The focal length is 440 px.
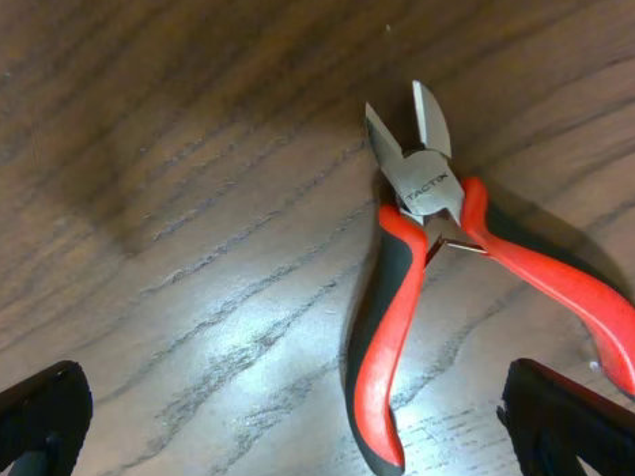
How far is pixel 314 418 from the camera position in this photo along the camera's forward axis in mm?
137

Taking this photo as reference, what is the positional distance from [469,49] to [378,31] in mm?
21

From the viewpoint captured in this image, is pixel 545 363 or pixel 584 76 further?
pixel 545 363

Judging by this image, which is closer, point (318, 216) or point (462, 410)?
point (318, 216)

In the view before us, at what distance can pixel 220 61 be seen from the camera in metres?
0.10

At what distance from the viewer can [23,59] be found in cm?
9.7

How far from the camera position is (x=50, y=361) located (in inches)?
5.00

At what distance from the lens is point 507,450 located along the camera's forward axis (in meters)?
0.14

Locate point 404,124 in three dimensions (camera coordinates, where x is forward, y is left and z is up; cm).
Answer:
(10.6, -2.0, 2.7)

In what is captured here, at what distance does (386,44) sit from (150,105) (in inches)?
2.23

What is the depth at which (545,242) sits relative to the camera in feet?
0.36

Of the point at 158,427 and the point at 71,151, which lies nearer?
the point at 71,151

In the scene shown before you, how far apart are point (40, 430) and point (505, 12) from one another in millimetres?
126

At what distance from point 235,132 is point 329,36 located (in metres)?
0.03

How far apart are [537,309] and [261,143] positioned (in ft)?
0.29

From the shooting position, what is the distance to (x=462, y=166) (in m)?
0.11

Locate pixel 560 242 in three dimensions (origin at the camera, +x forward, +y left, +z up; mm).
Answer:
(119, -63, -1)

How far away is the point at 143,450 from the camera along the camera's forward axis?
0.459ft

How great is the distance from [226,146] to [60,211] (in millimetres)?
48

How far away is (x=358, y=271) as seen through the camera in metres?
0.12

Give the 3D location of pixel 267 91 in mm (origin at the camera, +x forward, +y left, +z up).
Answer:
(102, 12, 34)
